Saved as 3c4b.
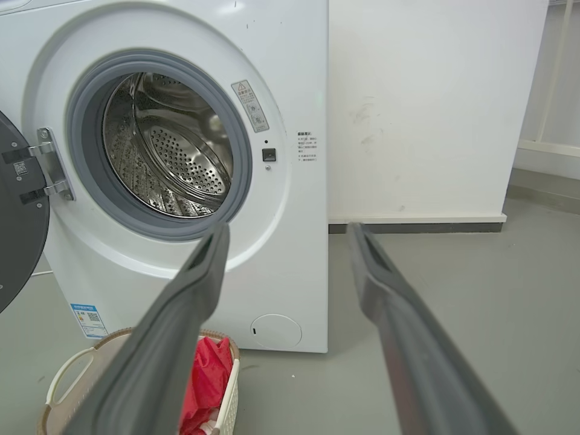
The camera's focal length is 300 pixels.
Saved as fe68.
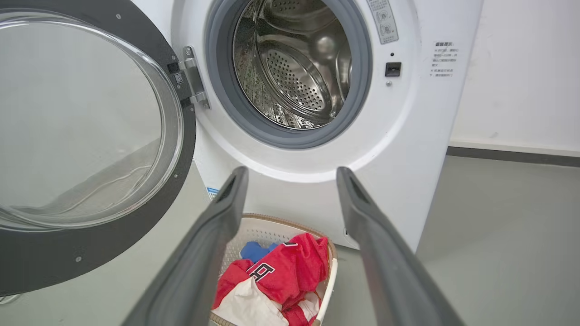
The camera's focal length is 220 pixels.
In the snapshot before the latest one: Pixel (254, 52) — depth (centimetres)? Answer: 41.0 centimetres.
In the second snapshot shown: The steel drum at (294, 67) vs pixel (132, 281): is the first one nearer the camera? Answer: No.
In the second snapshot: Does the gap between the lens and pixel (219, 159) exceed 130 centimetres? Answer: No.
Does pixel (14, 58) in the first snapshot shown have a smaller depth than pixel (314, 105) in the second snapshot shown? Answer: Yes.
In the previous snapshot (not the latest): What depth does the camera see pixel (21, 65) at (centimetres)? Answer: 44.3 centimetres.
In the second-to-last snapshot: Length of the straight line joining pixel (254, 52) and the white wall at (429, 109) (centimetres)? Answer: 75.9 centimetres.
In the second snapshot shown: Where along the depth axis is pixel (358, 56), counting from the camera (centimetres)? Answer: 35.4 centimetres.
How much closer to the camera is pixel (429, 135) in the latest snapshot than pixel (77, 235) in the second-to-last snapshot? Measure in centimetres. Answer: 22.7 centimetres.
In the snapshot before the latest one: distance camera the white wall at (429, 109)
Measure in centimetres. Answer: 96.7 centimetres.
